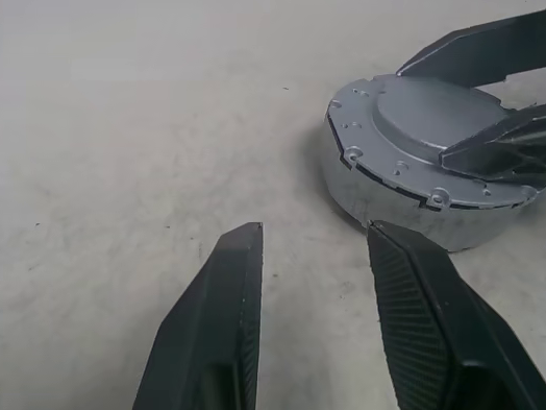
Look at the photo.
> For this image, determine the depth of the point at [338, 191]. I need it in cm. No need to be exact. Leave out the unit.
17
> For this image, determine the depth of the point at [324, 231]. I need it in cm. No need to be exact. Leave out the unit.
17
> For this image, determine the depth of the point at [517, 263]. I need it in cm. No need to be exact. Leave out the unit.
16
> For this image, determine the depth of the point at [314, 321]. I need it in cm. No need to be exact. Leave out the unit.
14
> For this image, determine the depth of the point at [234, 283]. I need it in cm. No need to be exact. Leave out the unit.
7
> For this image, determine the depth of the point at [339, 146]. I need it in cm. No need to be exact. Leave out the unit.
16
